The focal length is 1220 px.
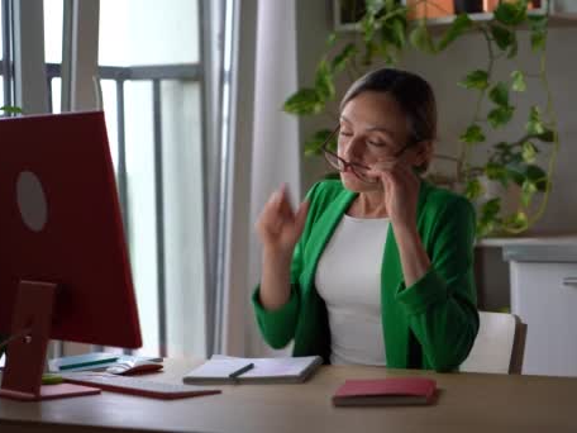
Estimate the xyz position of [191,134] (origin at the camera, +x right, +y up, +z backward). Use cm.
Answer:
(-32, 27, -404)

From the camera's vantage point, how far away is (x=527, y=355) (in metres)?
3.85

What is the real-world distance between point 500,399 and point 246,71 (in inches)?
90.1

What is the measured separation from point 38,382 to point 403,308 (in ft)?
2.38

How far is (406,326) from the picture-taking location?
2501mm

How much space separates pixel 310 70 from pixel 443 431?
2.59 m

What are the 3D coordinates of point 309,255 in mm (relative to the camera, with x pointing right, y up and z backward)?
(47, -87, -2734)

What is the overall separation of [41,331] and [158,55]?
1750mm

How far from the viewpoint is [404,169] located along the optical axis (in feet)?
7.98

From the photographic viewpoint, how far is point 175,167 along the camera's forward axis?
3974 millimetres

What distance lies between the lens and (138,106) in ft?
12.3

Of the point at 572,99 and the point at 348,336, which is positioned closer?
the point at 348,336

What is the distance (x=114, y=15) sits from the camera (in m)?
3.54

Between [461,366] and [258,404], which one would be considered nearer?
[258,404]

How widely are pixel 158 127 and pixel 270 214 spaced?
1.45 m

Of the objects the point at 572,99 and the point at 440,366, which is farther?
the point at 572,99

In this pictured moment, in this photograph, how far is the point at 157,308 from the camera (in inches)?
156

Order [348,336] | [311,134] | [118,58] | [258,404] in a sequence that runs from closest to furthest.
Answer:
[258,404]
[348,336]
[118,58]
[311,134]

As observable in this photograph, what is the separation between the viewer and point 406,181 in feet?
7.88

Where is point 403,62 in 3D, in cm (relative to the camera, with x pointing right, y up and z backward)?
(43, 58, -458)

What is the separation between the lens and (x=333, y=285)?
103 inches

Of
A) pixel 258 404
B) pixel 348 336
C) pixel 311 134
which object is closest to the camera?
pixel 258 404

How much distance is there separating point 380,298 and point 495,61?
6.88ft
